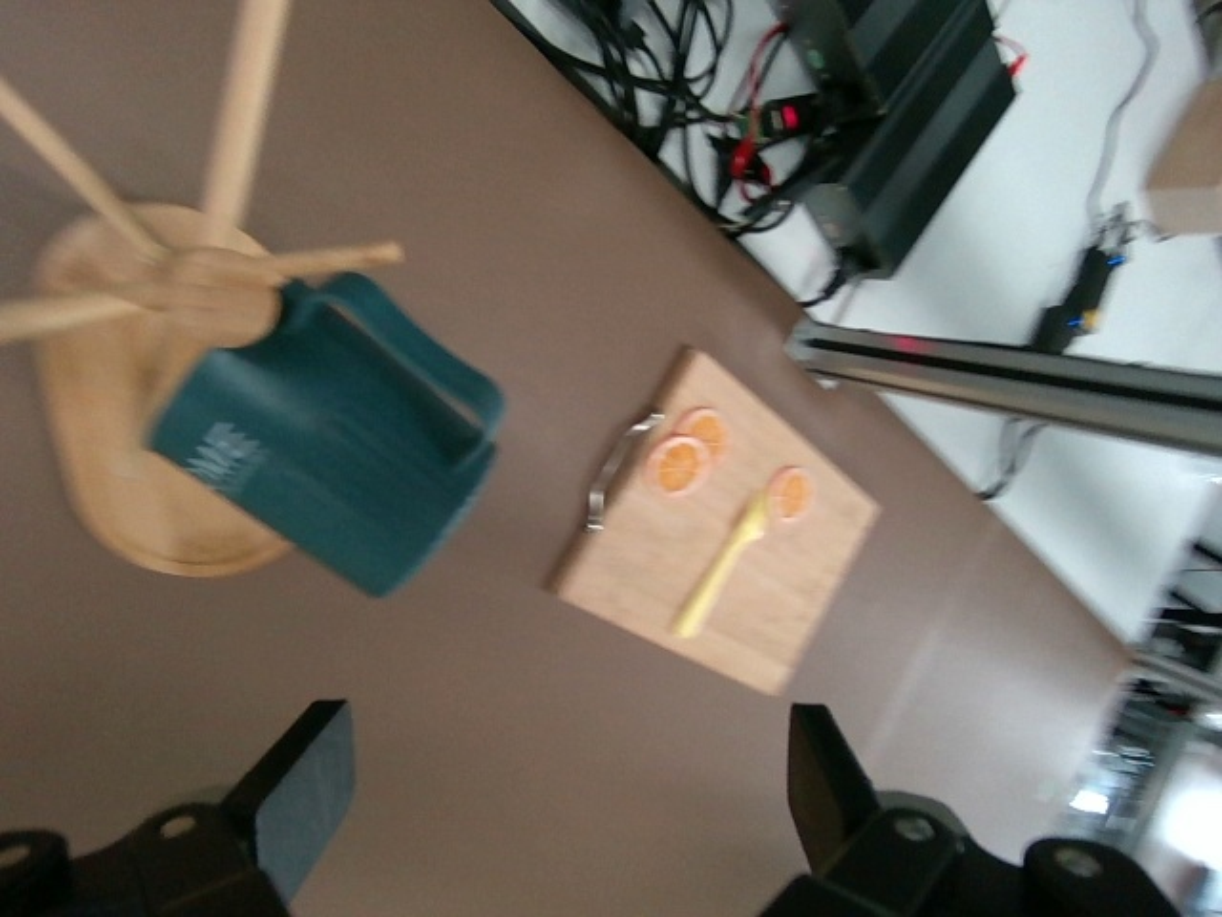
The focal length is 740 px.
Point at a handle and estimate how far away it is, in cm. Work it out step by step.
Location: (354, 295)
Opposite edges: (320, 287), (503, 411)
Size in the image = √((503 - 320)² + (411 - 287)²) = 221 px
Actual size ≈ 7.0 cm
Depth = focal length · actual size / size in the image = 740 · 7.0 / 221 = 23.4 cm
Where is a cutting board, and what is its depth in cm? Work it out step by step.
Location: (631, 572)
Opposite edges: (662, 644), (782, 422)
Size in the image = √((782 - 662)² + (644 - 422)²) = 252 px
Actual size ≈ 23.5 cm
Depth = focal length · actual size / size in the image = 740 · 23.5 / 252 = 69.0 cm
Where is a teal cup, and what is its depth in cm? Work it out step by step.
Location: (340, 428)
Opposite edges: (268, 523), (415, 326)
Size in the image = √((415 - 268)² + (523 - 326)²) = 246 px
Actual size ≈ 8.6 cm
Depth = focal length · actual size / size in the image = 740 · 8.6 / 246 = 25.9 cm
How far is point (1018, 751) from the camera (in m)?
1.245
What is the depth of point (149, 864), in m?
0.098
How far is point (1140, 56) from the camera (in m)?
0.941
